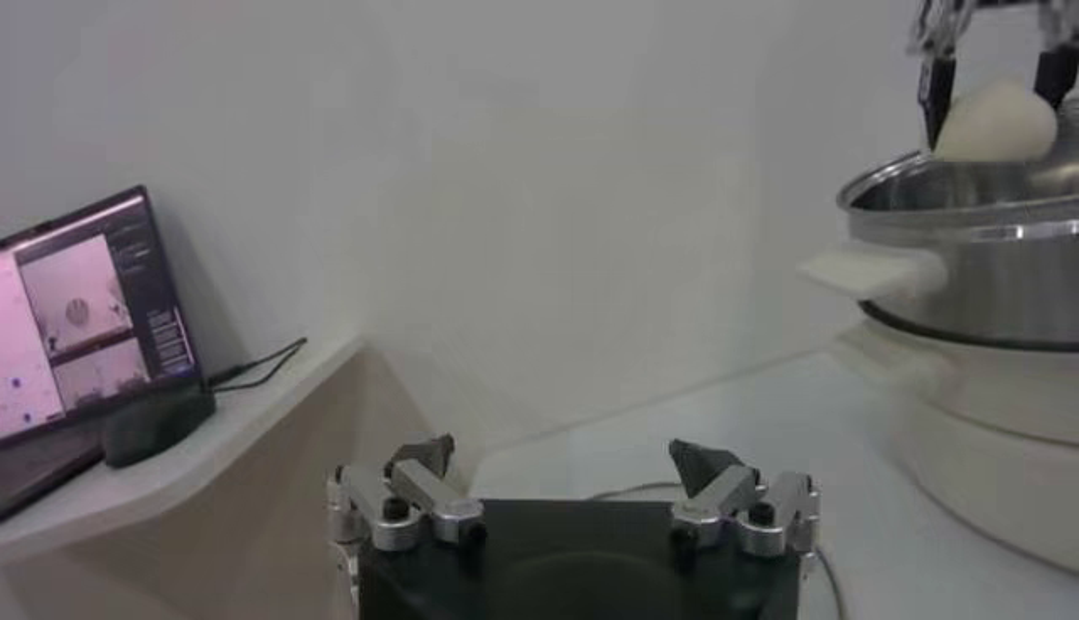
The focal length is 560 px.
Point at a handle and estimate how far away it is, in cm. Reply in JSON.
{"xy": [867, 270], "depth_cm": 31.1}
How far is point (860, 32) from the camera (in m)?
0.56
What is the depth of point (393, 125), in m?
0.62
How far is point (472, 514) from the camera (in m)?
0.15
